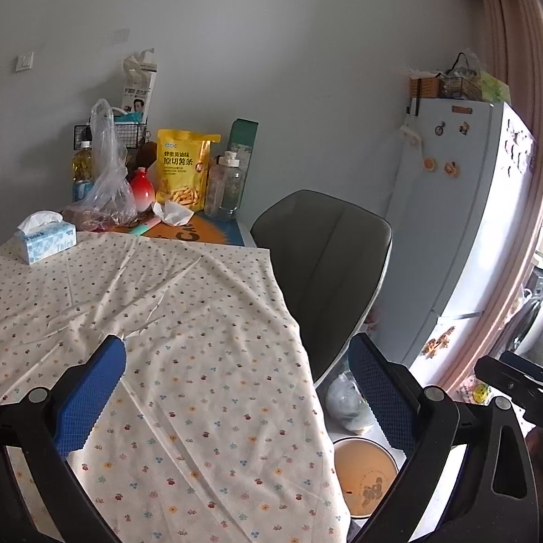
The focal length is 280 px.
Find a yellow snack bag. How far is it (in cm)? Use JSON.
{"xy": [183, 152], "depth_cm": 85.5}
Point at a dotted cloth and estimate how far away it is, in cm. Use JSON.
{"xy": [208, 444], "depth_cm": 25.5}
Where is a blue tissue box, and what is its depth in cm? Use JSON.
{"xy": [57, 237], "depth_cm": 53.7}
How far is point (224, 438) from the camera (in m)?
0.267
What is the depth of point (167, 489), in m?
0.198
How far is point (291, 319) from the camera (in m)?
0.499
